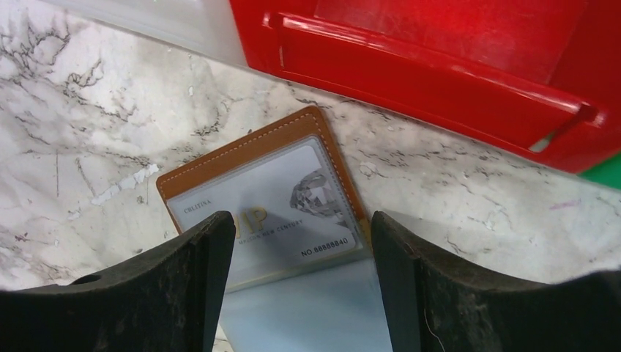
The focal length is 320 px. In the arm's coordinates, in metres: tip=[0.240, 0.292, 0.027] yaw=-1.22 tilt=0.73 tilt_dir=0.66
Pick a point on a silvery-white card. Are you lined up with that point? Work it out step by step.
Silvery-white card: at (281, 196)
Where the gripper would land if it went straight down: (305, 214)
Gap right in the picture ≈ -0.012 m
Gap up in the picture ≈ 0.009 m
Picture right, in the arm's axes = (cos(yaw), sin(yaw)) = (cos(-1.22), sin(-1.22)) = (0.344, -0.939)
Picture up, in the arm's axes = (-sin(yaw), cos(yaw)) = (0.939, 0.344)
Move = gap right × picture right + gap up × picture up = -0.012 × (0.344, -0.939) + 0.009 × (0.939, 0.344) = (0.004, 0.014) m
Target = tip + move = (0.240, 0.292) + (0.004, 0.014) = (0.244, 0.306) m
Length of the move = √(0.004² + 0.014²) = 0.015 m
Lined up (within 0.02 m)? 0.015 < 0.02, so yes
